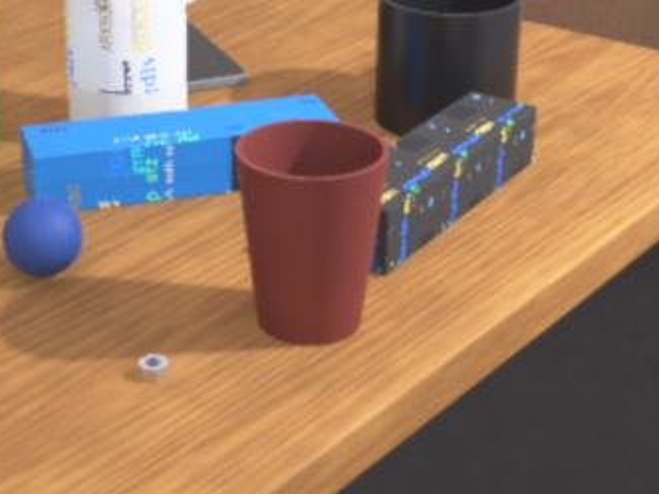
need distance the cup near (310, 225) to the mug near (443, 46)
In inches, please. roughly 10.8 in
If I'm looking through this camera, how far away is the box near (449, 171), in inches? Roughly 33.8 in from the viewpoint.
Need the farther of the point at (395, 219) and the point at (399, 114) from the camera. The point at (399, 114) sits farther back.
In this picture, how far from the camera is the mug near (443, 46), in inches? About 37.6 in.
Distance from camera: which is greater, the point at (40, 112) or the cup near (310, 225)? The point at (40, 112), by depth.
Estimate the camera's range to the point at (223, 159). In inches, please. Roughly 35.4 in from the viewpoint.
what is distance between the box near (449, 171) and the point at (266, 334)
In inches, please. Just about 6.3 in.
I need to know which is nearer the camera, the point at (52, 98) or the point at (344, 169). The point at (344, 169) sits closer.
